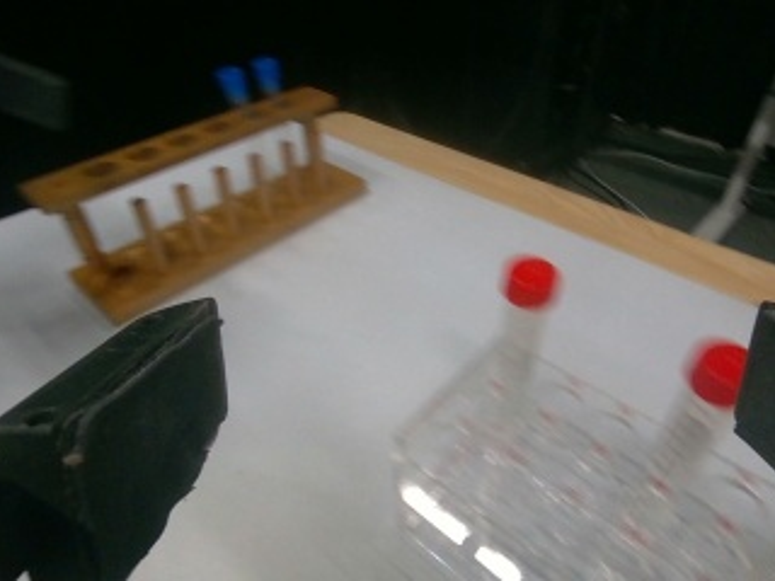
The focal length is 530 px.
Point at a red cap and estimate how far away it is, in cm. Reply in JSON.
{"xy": [715, 374], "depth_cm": 16.1}
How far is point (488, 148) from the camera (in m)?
1.623
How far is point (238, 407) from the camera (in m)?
0.304
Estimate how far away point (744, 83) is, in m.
1.858
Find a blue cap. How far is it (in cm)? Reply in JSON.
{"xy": [228, 73], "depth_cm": 38.8}
